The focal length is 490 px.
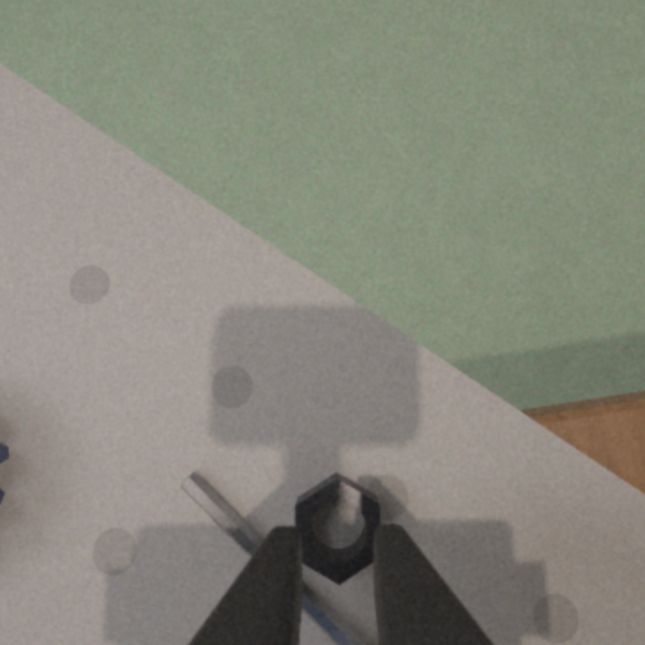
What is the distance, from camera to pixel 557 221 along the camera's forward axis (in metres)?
0.887

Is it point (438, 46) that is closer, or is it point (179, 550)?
point (179, 550)

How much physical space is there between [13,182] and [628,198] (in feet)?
3.323

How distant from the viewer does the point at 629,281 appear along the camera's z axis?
2.849 ft

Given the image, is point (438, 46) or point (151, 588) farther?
point (438, 46)

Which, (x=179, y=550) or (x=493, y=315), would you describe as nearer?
(x=179, y=550)

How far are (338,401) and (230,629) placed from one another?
66 millimetres

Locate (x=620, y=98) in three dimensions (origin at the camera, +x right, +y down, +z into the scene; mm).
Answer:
(575, -431, 918)

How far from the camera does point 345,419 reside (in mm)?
126

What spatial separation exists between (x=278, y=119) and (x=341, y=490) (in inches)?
36.41

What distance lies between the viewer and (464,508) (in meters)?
0.123

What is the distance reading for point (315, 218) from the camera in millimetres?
900

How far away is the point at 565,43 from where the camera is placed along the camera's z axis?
0.938m

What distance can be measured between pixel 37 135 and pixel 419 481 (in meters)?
0.141

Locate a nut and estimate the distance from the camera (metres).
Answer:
(329, 556), 0.115 metres

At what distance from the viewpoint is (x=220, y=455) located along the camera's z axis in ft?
0.413

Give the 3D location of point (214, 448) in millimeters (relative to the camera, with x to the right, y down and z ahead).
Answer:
(-27, 31, 126)

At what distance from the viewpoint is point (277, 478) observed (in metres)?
0.125
